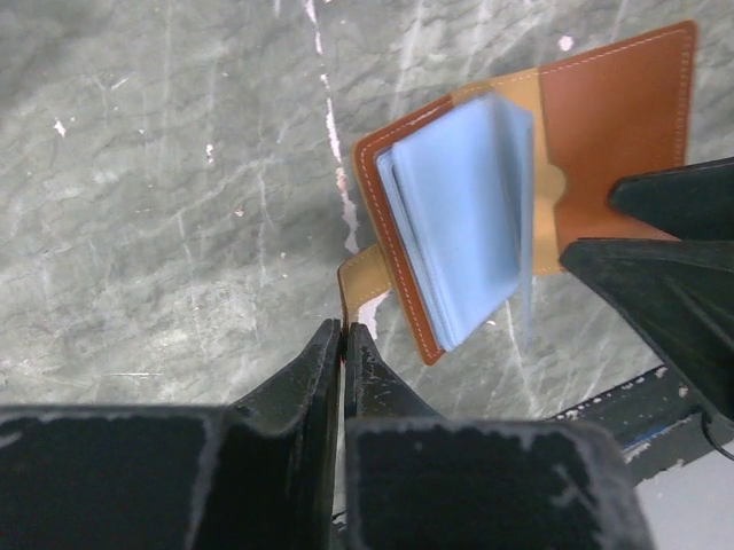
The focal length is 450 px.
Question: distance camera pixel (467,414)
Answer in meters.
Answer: ~0.267 m

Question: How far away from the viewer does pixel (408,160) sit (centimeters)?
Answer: ~16.5 cm

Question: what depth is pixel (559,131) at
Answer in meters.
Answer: ~0.192 m

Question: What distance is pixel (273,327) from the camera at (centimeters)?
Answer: ~20.0 cm

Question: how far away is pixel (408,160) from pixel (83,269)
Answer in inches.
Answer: ~5.0 in

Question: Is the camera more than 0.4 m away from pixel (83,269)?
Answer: no

